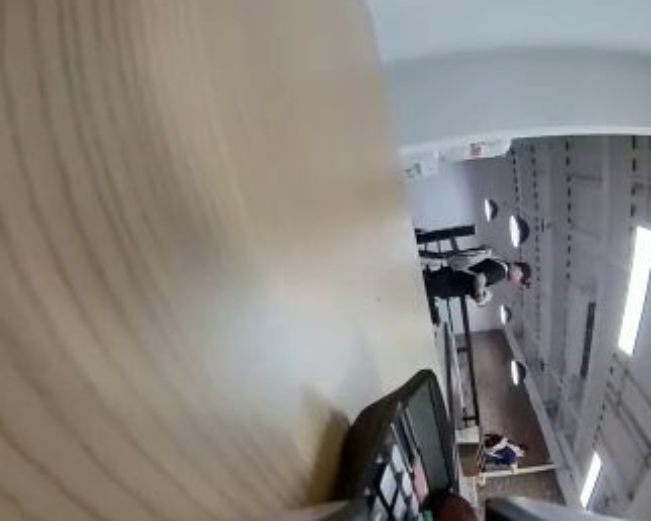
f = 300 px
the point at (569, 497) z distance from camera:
2.39 metres.
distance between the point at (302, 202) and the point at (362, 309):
0.09 metres.
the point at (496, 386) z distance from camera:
3.96 metres.
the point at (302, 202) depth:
0.16 metres.
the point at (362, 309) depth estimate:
0.21 metres.
